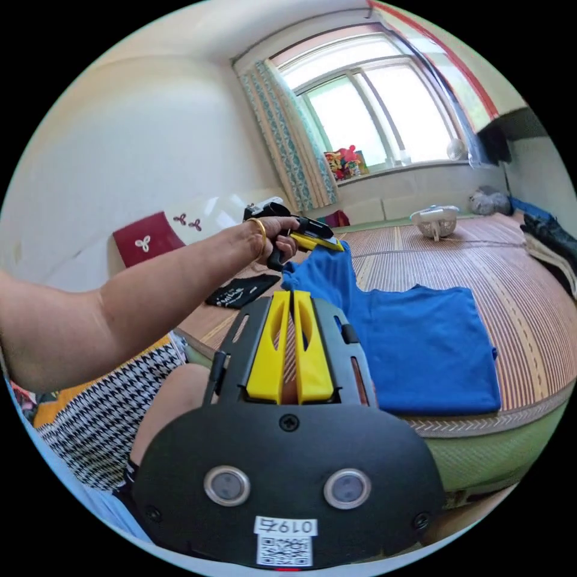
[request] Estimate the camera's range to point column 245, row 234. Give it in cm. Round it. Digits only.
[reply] 23
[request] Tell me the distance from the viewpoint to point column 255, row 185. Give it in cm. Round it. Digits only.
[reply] 159
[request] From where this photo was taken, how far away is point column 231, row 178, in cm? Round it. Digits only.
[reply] 137
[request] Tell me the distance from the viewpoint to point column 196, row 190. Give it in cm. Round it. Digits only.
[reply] 111
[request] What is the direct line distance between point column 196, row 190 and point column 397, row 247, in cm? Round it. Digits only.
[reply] 150
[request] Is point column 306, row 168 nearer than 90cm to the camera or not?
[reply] no
